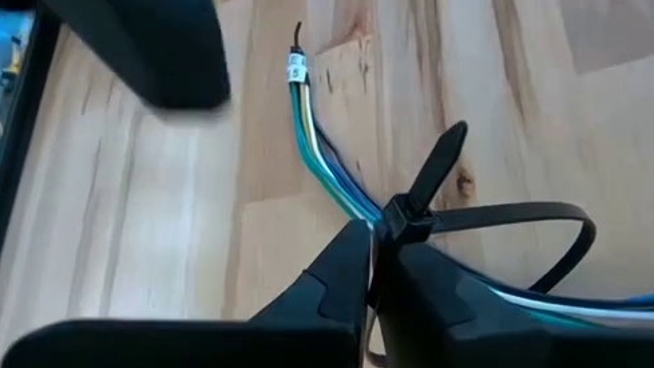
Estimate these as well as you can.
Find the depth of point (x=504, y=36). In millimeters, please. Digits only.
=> 189
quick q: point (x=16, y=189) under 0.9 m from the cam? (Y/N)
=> Y
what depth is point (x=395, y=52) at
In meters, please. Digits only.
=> 0.220
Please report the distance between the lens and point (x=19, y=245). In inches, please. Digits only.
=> 15.9
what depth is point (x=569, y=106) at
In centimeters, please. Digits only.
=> 16.6
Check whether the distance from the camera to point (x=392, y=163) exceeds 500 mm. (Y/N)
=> N
